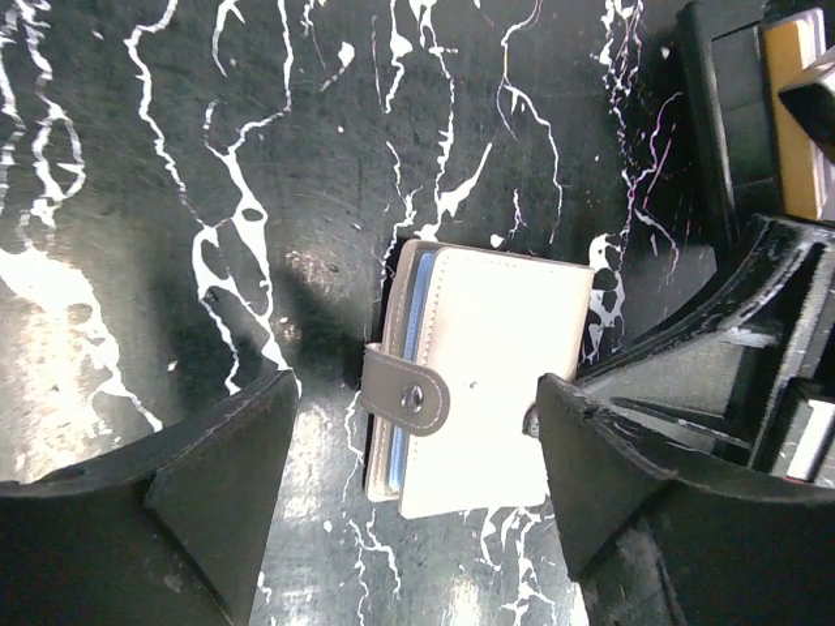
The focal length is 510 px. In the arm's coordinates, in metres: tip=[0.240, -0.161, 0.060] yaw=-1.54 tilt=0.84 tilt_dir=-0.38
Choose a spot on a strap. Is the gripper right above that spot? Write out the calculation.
Strap: pixel (407, 394)
Going straight down, the gripper lands at: (398, 375)
Error right in the picture ~ 0.002 m
Error up in the picture ~ -0.006 m
Picture right, in the arm's axes = (cos(yaw), sin(yaw)) = (cos(-1.54), sin(-1.54)) = (0.031, -1.000)
Picture up, in the arm's axes = (-sin(yaw), cos(yaw)) = (1.000, 0.031)
Move = error right * picture right + error up * picture up = 0.002 * (0.031, -1.000) + (-0.006) * (1.000, 0.031) = (-0.006, -0.002) m
Target = tip + move = (0.240, -0.161) + (-0.006, -0.002) = (0.234, -0.163) m
Length of the move = sqrt((-0.006)**2 + (-0.002)**2) = 0.006 m
Lined up (within 0.02 m)? 0.006 < 0.02, so yes
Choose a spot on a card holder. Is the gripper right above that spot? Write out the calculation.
Card holder: pixel (502, 320)
Going straight down, the gripper lands at: (398, 375)
Error right in the picture ~ 0.048 m
Error up in the picture ~ 0.014 m
Picture right, in the arm's axes = (cos(yaw), sin(yaw)) = (cos(-1.54), sin(-1.54)) = (0.031, -1.000)
Picture up, in the arm's axes = (-sin(yaw), cos(yaw)) = (1.000, 0.031)
Move = error right * picture right + error up * picture up = 0.048 * (0.031, -1.000) + 0.014 * (1.000, 0.031) = (0.015, -0.048) m
Target = tip + move = (0.240, -0.161) + (0.015, -0.048) = (0.255, -0.209) m
Length of the move = sqrt(0.015**2 + (-0.048)**2) = 0.050 m
Lined up (within 0.02 m)? 0.050 >= 0.02, so no
